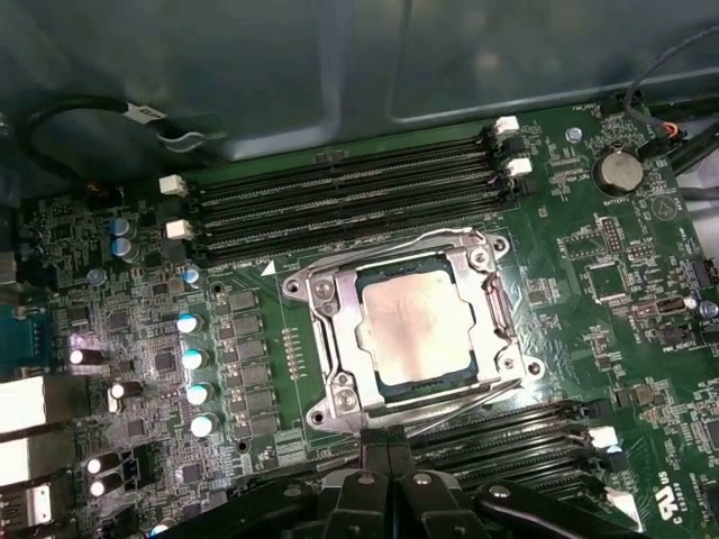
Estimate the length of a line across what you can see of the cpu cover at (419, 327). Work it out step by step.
Physical size ≈ 8.3 cm
Edge pixels: (318, 352), (508, 306)
Size in the image = √((508 − 318)² + (352 − 306)²) = 195 px
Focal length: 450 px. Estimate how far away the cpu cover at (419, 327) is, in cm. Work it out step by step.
Distance from the camera = focal length × physical size ÷ size in the image = 450 × 8.3 ÷ 195 = 19.2 cm
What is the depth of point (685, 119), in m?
0.239
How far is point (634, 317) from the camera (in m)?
0.199
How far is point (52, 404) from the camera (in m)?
0.157
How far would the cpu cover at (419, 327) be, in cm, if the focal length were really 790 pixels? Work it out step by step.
Distance from the camera = focal length × physical size ÷ size in the image = 790 × 8.3 ÷ 195 = 33.6 cm
